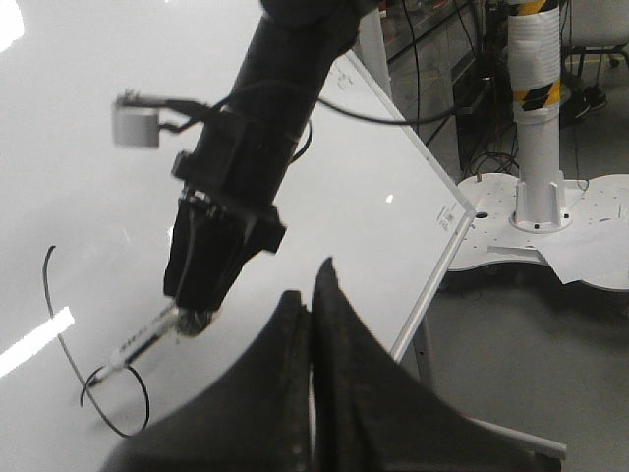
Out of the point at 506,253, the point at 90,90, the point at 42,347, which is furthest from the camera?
the point at 506,253

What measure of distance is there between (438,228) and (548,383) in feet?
2.846

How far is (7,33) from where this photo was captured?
43.7 centimetres

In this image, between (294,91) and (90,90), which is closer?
(294,91)

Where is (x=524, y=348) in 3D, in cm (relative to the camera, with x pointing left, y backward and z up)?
(-62.2, -144.5, -40.0)

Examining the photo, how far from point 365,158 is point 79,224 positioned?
0.396 metres

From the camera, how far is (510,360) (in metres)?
1.417

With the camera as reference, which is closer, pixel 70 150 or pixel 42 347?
pixel 42 347

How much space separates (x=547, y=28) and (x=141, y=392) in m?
1.165

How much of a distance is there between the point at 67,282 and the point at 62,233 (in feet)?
0.137

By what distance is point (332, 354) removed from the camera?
0.305 feet

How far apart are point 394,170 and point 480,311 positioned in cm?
107.2

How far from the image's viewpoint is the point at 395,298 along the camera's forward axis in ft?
1.985

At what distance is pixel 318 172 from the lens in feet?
2.022

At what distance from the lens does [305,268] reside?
1.758 feet

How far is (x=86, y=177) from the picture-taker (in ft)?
1.412

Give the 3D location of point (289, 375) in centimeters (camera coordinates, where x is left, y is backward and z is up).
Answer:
(0.4, -8.3, -2.8)

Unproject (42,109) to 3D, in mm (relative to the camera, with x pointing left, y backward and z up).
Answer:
(241, -431, 93)

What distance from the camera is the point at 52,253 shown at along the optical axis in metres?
0.389

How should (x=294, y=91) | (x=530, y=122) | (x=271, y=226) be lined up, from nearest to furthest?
(x=271, y=226), (x=294, y=91), (x=530, y=122)

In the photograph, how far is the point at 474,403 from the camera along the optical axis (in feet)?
4.325

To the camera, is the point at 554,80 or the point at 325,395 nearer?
the point at 325,395

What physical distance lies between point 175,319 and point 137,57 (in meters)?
0.310
